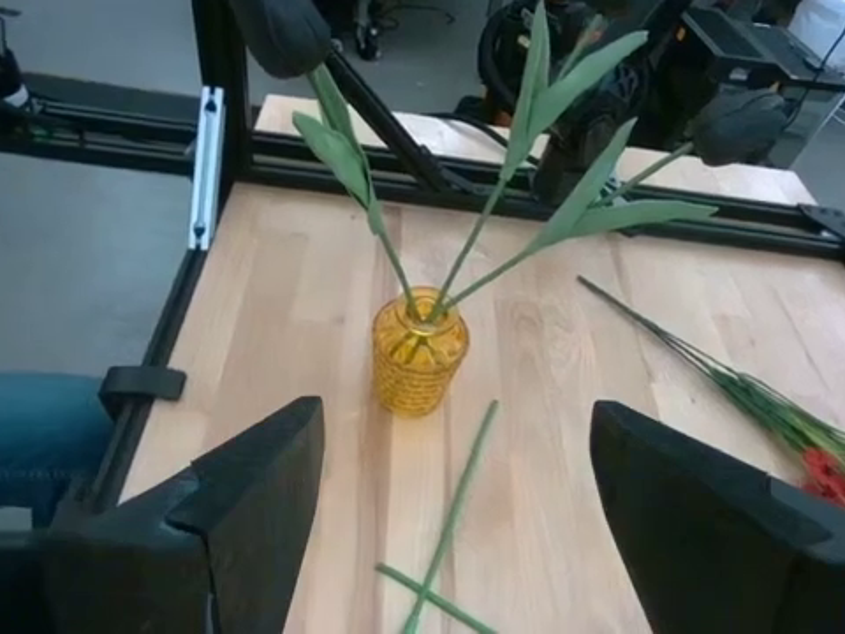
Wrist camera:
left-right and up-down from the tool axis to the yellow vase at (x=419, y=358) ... 0.3 centimeters to the left, 11.2 centimeters down
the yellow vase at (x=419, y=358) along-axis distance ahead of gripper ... 27.3 centimeters
